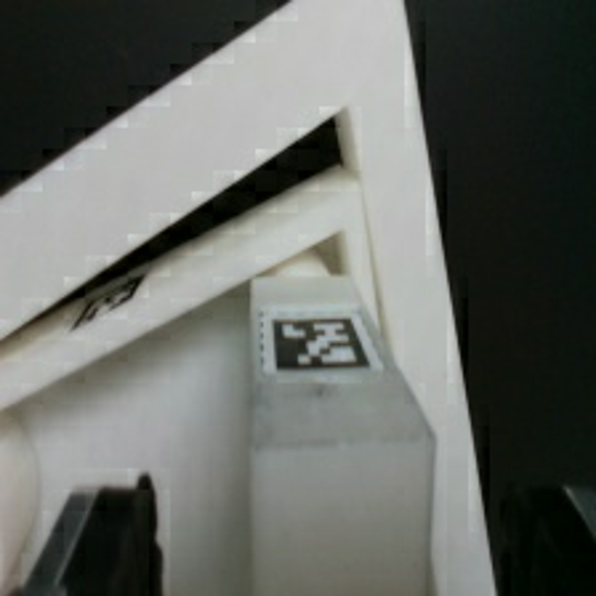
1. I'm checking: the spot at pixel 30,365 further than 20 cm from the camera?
No.
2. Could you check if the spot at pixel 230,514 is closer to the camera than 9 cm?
No.
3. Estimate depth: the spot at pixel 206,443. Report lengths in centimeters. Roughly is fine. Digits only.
16
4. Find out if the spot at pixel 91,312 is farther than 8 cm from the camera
Yes.
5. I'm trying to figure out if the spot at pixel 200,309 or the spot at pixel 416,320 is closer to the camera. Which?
spot at pixel 416,320
